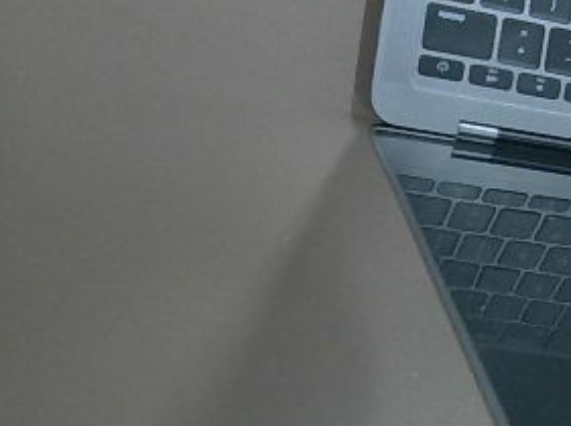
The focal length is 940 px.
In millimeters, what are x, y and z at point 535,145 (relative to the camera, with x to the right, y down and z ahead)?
(88, -24, 324)

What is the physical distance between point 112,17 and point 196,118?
0.133ft

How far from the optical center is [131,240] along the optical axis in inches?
12.54

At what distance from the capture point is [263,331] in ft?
1.071

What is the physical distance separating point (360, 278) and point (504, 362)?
14.0 centimetres

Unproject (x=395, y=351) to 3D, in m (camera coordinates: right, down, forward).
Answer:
(0.039, 0.050, 0.333)

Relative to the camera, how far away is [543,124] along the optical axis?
322 millimetres

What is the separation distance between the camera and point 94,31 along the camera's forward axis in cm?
31.2

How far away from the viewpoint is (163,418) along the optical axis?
0.324 metres

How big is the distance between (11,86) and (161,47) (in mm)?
47

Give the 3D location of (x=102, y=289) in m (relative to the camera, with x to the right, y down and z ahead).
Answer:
(-0.059, 0.025, 0.319)

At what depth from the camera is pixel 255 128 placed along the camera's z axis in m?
0.320

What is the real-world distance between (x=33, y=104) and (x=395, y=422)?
162 millimetres

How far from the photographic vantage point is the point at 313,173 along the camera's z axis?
0.324 meters

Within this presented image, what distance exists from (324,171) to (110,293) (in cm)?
8.1

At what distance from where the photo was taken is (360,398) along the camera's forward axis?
332 millimetres

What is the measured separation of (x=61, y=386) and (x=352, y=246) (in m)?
0.105

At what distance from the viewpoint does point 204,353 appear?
1.064 ft
